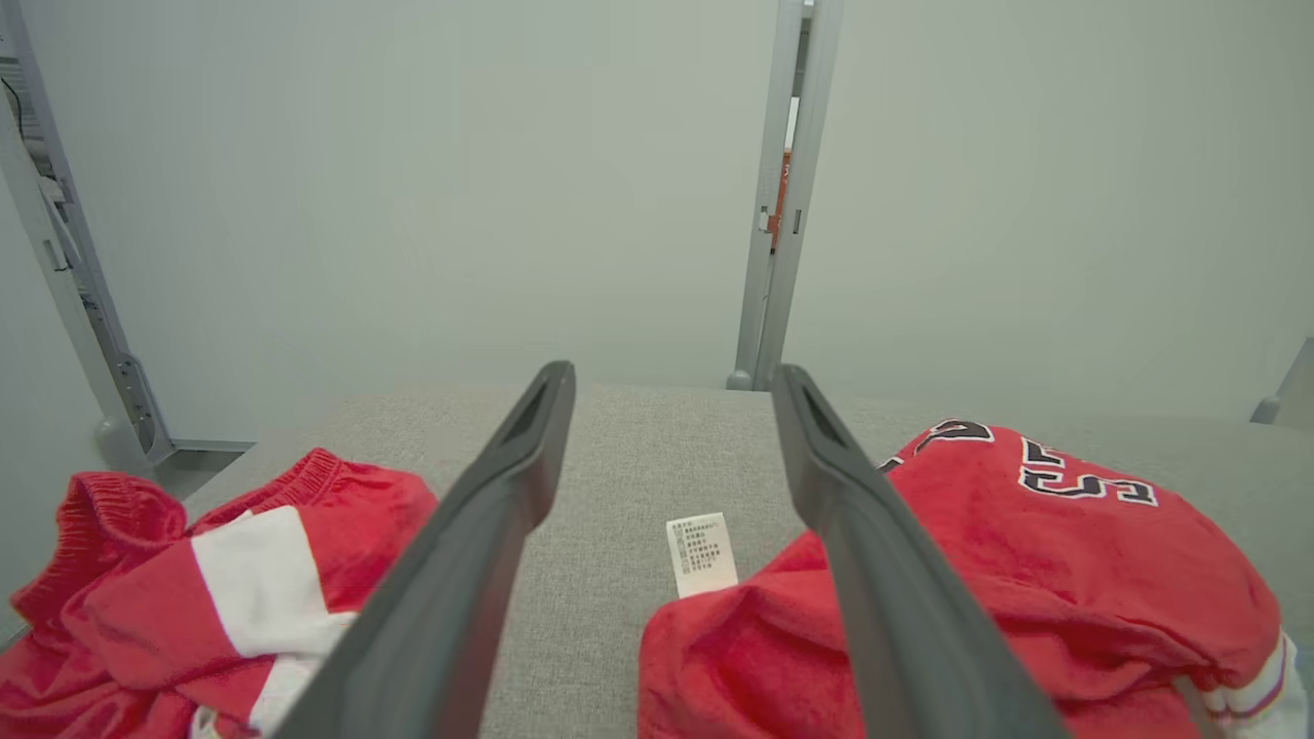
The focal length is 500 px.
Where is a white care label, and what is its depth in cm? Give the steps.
Location: (695, 535)
Edges: (672, 560), (729, 548)
Size in pixels = √((729 − 672)² + (560 − 548)²) = 58 px
True size ≈ 2.5 cm
Depth = focal length × true size ÷ size in pixels = 500 × 2.5 ÷ 58 = 21.6 cm
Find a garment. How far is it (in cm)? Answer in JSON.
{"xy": [1120, 588], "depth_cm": 20.2}
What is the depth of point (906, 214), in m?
0.722
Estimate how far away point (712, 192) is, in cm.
70.9
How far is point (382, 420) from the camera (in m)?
0.416
